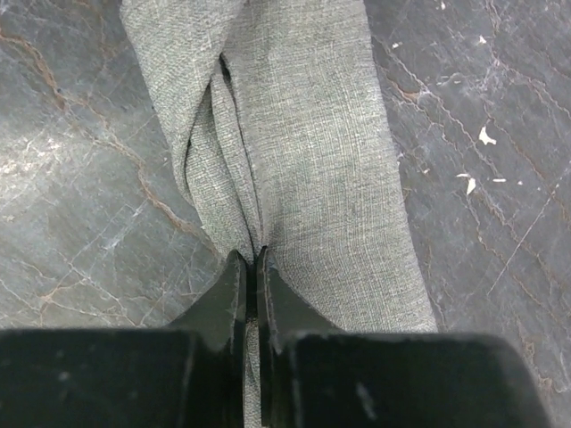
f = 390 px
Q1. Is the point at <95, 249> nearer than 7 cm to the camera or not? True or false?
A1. False

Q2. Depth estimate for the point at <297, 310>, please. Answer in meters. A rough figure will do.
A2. 0.09 m, roughly.

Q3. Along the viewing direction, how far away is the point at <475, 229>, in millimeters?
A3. 194 mm or so.

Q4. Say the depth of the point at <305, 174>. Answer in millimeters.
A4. Somewhere near 150 mm.

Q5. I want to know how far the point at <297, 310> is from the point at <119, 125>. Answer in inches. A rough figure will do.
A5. Roughly 4 in.

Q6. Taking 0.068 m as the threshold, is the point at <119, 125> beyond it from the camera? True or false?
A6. True

